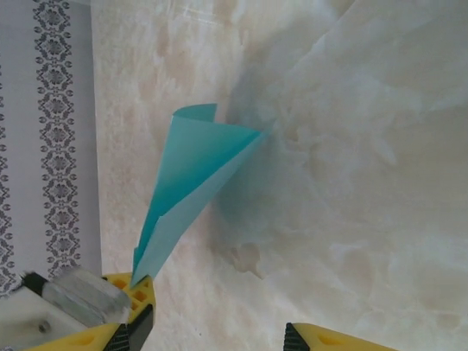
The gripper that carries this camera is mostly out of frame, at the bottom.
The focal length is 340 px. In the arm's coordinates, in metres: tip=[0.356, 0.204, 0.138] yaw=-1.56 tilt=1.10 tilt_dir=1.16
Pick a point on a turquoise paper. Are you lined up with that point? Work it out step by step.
Turquoise paper: pixel (203, 153)
Going straight down, the gripper lands at: (445, 276)
Error right in the image ≈ -0.136 m
Error up in the image ≈ 0.065 m
Image right, in the arm's axes = (cos(yaw), sin(yaw)) = (cos(-1.56), sin(-1.56)) = (0.011, -1.000)
Image up, in the arm's axes = (-sin(yaw), cos(yaw)) = (1.000, 0.011)
Move = error right * image right + error up * image up = -0.136 * (0.011, -1.000) + 0.065 * (1.000, 0.011) = (0.064, 0.137) m
Goal = tip + move = (0.356, 0.204) + (0.064, 0.137) = (0.420, 0.341) m
Length of the move = sqrt(0.064^2 + 0.137^2) = 0.151 m
Lined up (within 0.02 m)? 0.151 >= 0.02, so no
